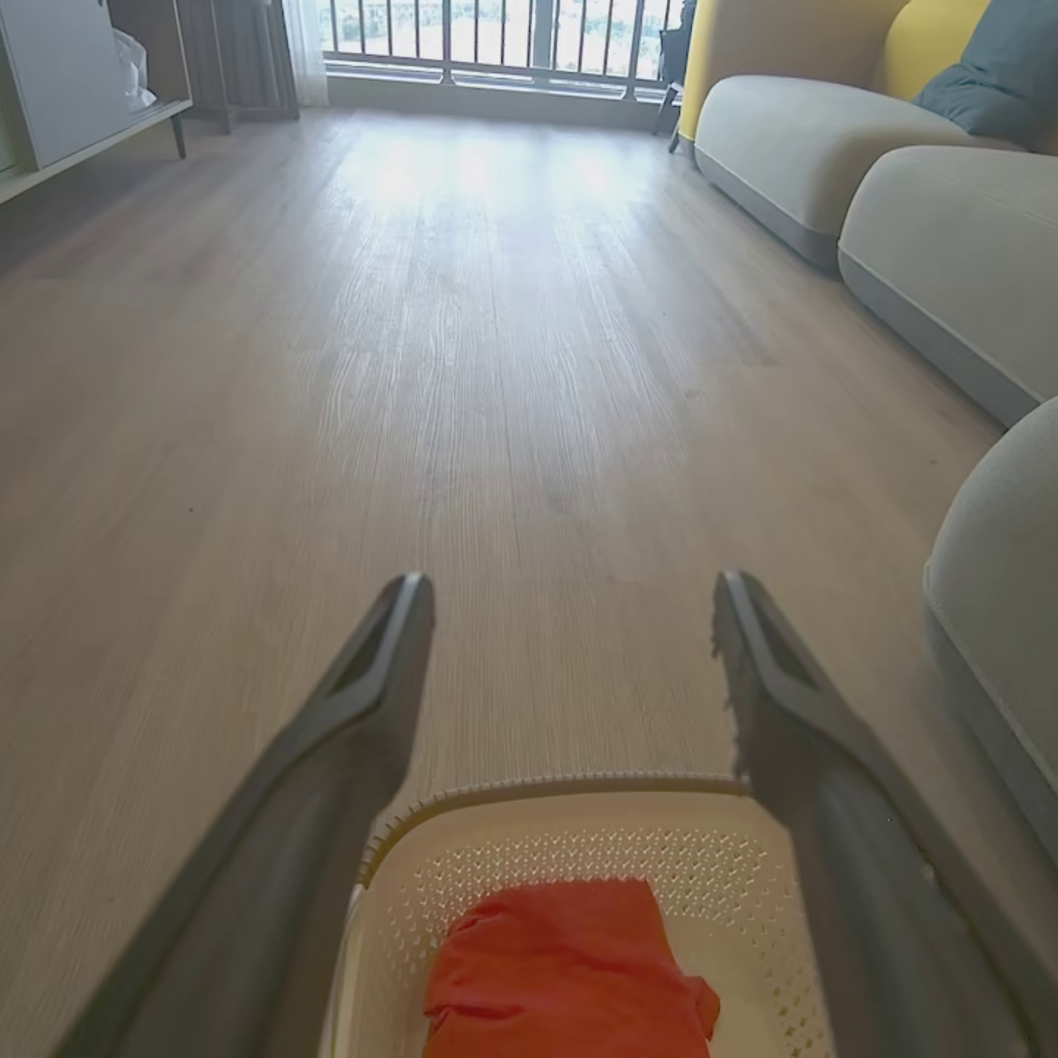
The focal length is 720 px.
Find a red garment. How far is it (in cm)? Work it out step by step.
Position in the image: (569, 974)
Edge pixels: (431, 967), (681, 967)
Apparent size = 681 - 431 = 250 px
True size: about 16.0 cm
Depth = focal length * true size / apparent size = 720 * 16.0 / 250 = 46.1 cm
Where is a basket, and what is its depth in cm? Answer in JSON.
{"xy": [556, 800], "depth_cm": 44.4}
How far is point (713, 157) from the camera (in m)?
2.31
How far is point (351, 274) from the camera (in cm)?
146.2
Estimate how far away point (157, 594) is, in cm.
72.8
